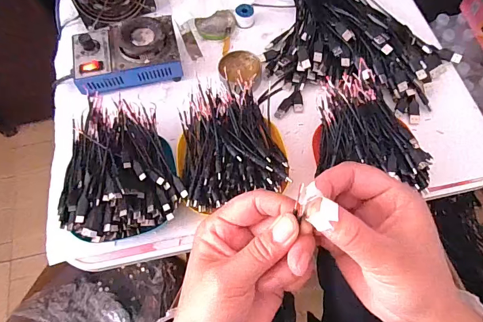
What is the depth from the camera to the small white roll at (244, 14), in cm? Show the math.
Edge pixels: (244, 3), (244, 28)
Physical size across the view ≈ 4.2 cm
Size in pixels = 28 − 3 = 25 px
Focal length ≈ 360 px
Distance from the camera = focal length × physical size ÷ size in pixels = 360 × 4.2 ÷ 25 = 60.5 cm
